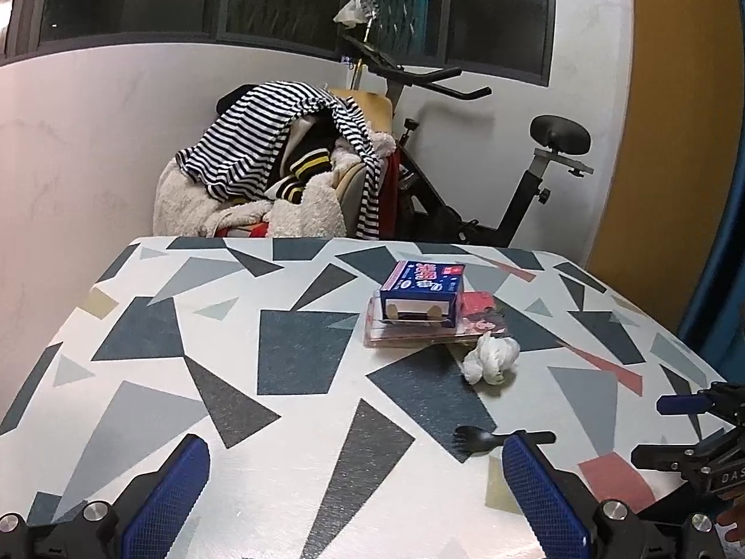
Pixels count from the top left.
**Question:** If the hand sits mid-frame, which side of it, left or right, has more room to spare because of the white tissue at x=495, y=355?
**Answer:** Left.

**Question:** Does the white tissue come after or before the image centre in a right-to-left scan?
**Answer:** Before.

